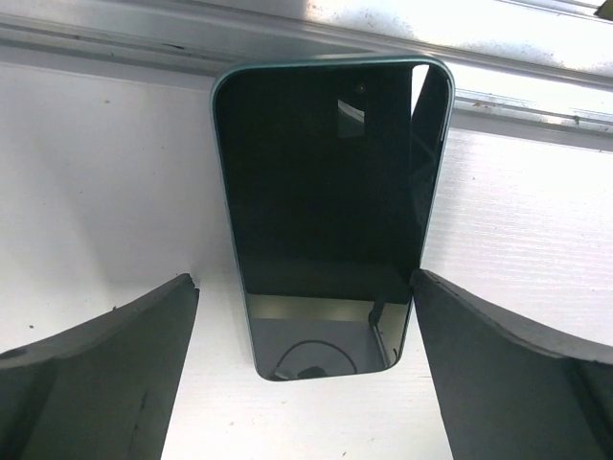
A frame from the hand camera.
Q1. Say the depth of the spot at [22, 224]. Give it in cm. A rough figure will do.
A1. 13 cm

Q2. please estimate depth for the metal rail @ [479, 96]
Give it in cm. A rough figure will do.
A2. 13 cm

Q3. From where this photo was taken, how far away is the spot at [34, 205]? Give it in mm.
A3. 127 mm

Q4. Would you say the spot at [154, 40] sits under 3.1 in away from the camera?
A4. no

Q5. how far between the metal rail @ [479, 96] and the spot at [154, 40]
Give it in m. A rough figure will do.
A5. 0.11 m

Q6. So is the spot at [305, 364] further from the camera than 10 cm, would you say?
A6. yes

